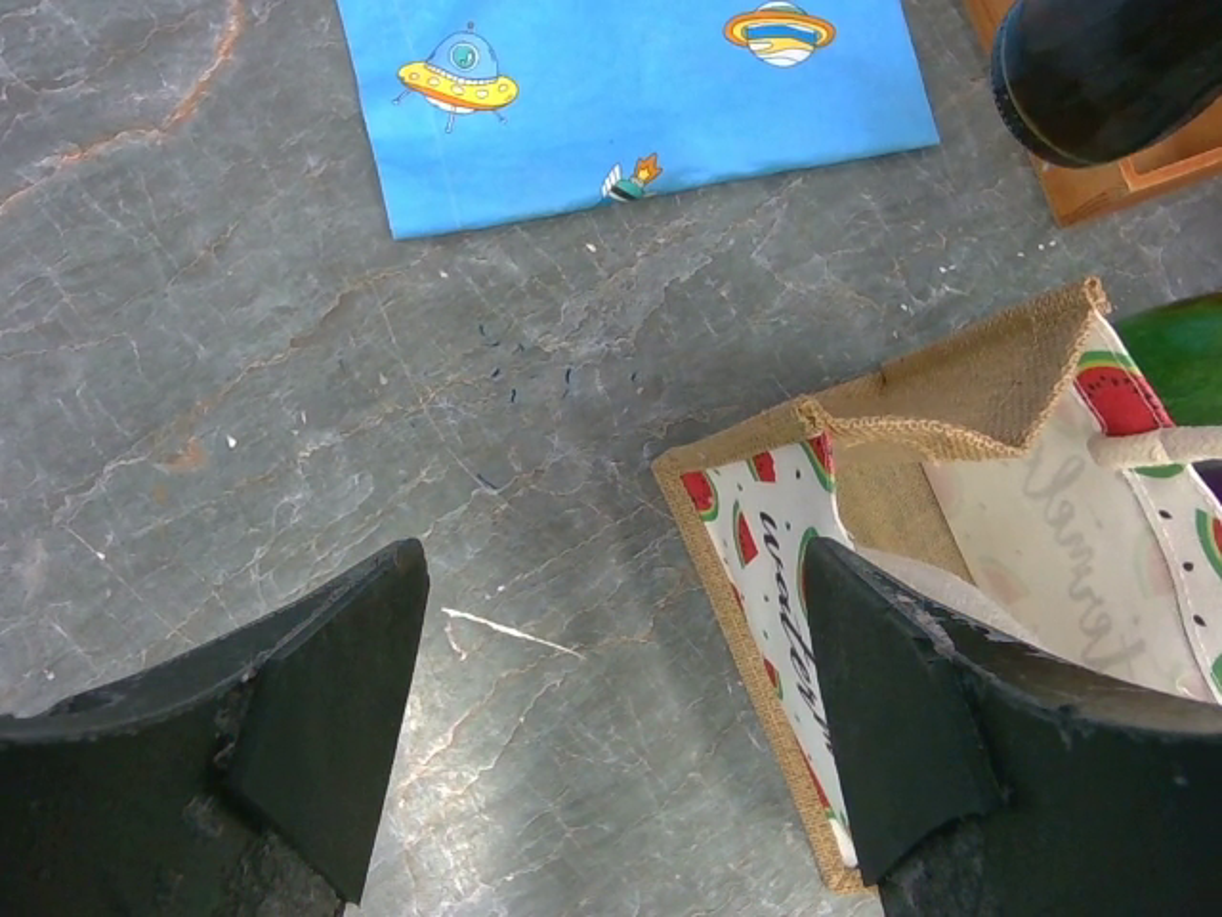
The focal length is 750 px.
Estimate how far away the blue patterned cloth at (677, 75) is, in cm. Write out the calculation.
Real span ≈ 28.4 cm
Edge pixels: (365, 120), (909, 42)
Span in the image = √((909 - 365)² + (120 - 42)²) = 550 px
Distance from the camera = focal length · real span / span in the image = 750 · 28.4 / 550 = 38.7 cm
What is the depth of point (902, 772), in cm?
9.6
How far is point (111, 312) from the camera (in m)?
0.333
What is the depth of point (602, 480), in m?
0.356
